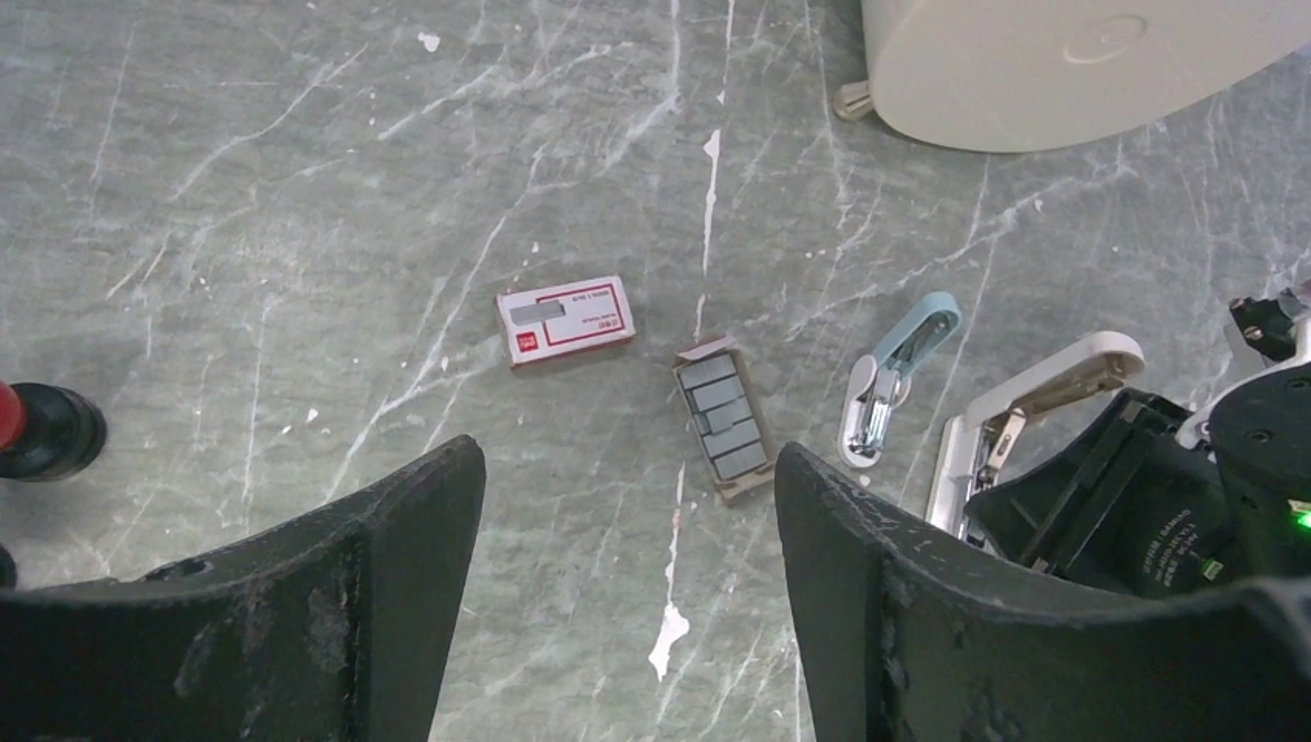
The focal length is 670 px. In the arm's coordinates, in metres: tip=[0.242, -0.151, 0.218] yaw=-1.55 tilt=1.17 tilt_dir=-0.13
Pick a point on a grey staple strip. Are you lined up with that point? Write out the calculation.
Grey staple strip: at (749, 456)
Where the gripper would land if lowered vertically: (509, 506)
Error right in the image ~ 0.132 m
Error up in the image ~ 0.031 m
Image right, in the arm's axes = (cos(yaw), sin(yaw)) = (cos(-1.55), sin(-1.55)) = (0.021, -1.000)
Image up, in the arm's axes = (-sin(yaw), cos(yaw)) = (1.000, 0.021)
Move = error right * image right + error up * image up = 0.132 * (0.021, -1.000) + 0.031 * (1.000, 0.021) = (0.034, -0.131) m
Target = tip + move = (0.242, -0.151) + (0.034, -0.131) = (0.276, -0.282) m
Distance to move = sqrt(0.034**2 + (-0.131)**2) = 0.135 m
Lined up (within 0.02 m)? 0.135 >= 0.02, so no
